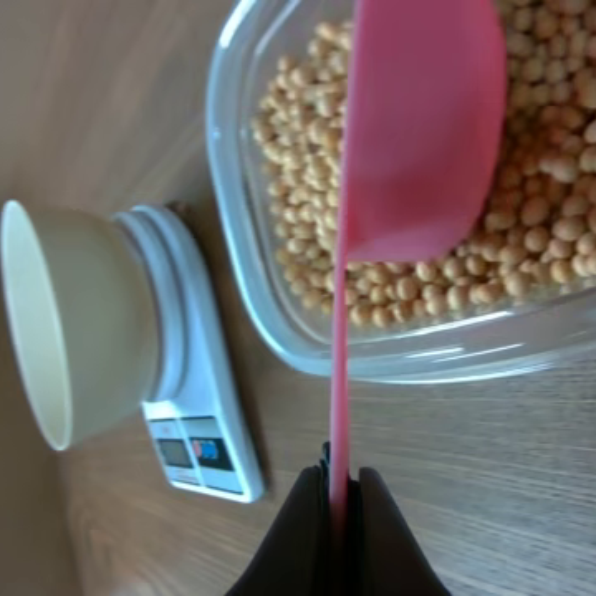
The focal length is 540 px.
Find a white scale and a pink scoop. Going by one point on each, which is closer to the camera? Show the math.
White scale: at (194, 419), depth ~ 37.3 cm
Pink scoop: at (426, 90), depth ~ 10.7 cm
Comparison: 10.7 < 37.3
Closer to the camera: pink scoop
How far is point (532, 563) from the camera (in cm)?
19.6
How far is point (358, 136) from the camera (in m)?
0.10
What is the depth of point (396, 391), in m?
0.24
